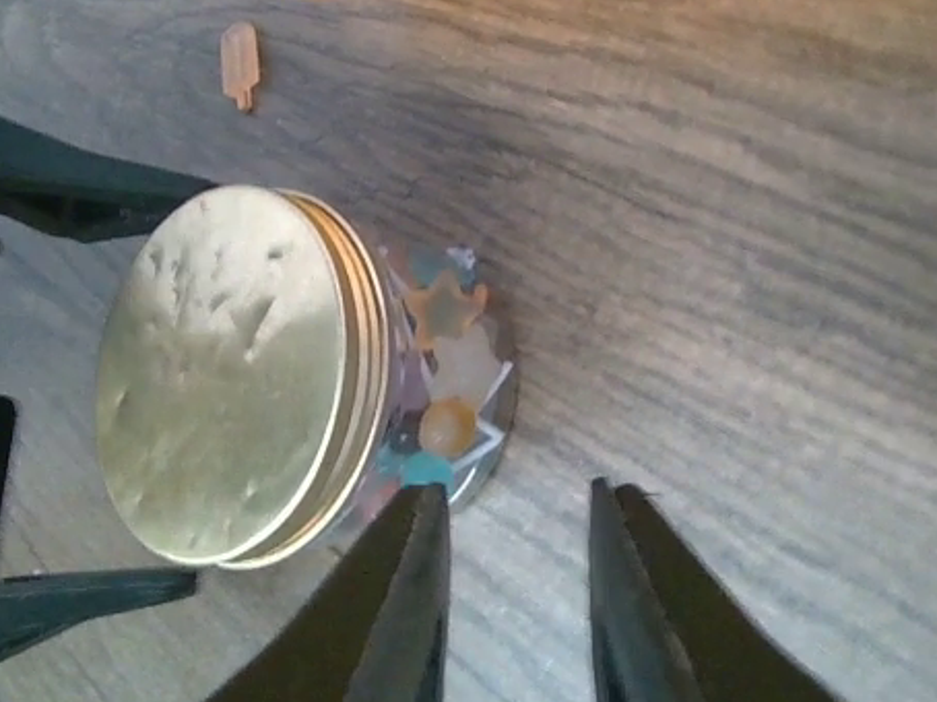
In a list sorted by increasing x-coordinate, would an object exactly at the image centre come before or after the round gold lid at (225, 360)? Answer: after
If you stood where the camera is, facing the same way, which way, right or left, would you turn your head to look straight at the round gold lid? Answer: left
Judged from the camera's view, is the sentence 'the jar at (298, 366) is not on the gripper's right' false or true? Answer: true
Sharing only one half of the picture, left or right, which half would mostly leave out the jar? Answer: right
